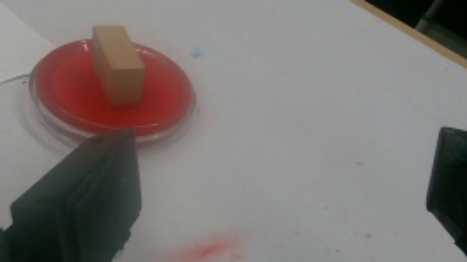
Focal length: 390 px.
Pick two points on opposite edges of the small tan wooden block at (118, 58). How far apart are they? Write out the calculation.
Actual size ≈ 3.9 cm
Endpoints: (118, 27), (118, 105)
Apparent size = 105 − 27 = 78 px
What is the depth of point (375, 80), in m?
0.32
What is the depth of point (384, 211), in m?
0.21
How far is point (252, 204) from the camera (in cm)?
18.3
